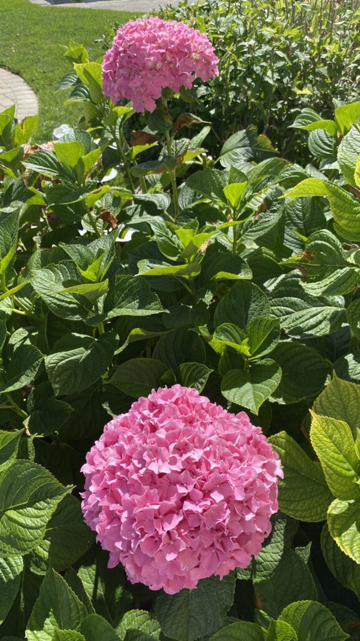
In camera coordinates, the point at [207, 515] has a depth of 0.71 meters.
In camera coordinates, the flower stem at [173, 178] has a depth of 1.18 meters.
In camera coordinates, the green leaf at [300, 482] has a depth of 0.78 meters.
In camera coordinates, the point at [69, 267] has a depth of 0.92 meters.
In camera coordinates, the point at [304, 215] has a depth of 0.96 meters.
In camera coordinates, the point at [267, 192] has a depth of 1.02 meters.
